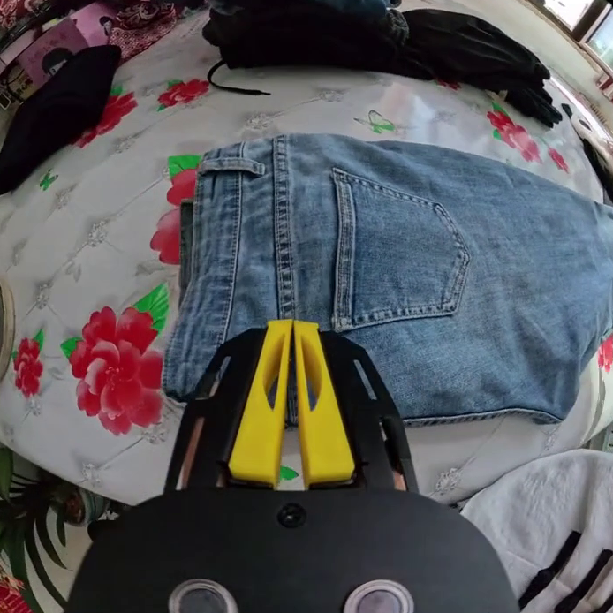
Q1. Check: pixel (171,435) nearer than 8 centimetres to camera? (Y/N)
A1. N.

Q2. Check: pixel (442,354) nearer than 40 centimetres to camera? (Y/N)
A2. Y.

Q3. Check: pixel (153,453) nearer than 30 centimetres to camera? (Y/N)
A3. Y.

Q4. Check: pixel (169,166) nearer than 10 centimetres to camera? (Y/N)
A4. N.

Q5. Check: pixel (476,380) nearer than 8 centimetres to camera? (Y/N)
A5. N.

